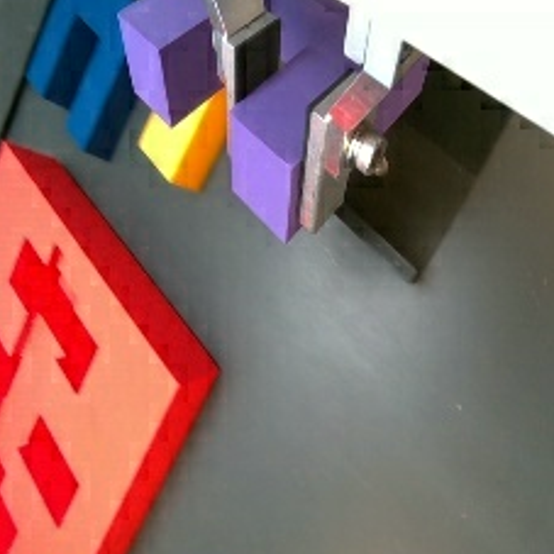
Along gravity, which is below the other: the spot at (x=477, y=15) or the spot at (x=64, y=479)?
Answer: It's the spot at (x=64, y=479).
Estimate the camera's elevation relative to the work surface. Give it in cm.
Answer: It's 25.3 centimeters up.
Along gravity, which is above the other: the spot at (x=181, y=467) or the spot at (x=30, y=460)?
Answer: It's the spot at (x=30, y=460).
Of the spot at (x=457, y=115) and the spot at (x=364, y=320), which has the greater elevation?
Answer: The spot at (x=457, y=115) is higher.
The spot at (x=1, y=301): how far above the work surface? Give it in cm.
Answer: It's 5.4 centimeters up.
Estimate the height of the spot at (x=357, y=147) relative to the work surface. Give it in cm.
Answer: Its height is 13.9 centimeters.
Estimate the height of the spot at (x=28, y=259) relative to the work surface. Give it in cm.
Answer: It's 4.2 centimeters up.
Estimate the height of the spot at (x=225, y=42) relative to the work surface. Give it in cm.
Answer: It's 14.0 centimeters up.
